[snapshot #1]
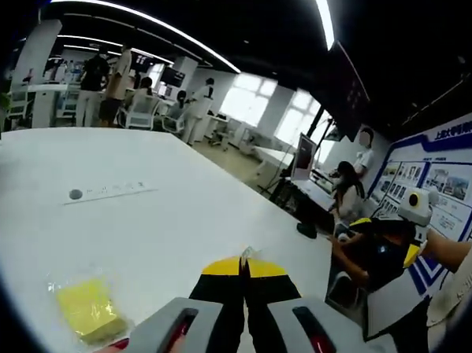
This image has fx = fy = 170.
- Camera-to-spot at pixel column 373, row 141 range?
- 320.9 cm.
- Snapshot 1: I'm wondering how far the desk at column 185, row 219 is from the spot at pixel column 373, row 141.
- 479.0 cm.
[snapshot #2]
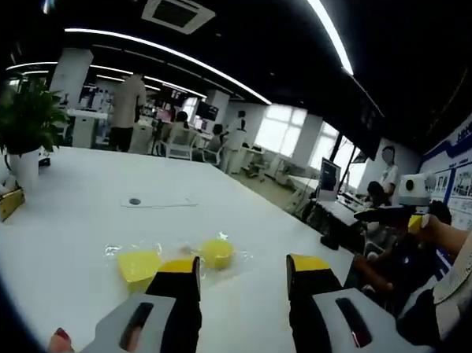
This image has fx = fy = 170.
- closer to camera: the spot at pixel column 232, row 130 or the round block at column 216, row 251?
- The round block at column 216, row 251.
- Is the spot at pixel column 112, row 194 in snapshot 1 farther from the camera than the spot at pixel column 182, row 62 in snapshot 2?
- Nope.
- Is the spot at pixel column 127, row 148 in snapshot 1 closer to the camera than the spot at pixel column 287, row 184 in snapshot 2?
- Yep.
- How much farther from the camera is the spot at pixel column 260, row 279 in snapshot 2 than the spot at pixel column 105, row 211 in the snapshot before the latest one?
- 5.4 cm.
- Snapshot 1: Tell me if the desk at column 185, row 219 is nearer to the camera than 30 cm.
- Nope.
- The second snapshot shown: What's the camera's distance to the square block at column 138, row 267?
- 22.7 cm.
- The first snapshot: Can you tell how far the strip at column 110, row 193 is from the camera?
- 35.5 cm.
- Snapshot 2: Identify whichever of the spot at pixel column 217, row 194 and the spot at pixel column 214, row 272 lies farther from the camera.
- The spot at pixel column 217, row 194.
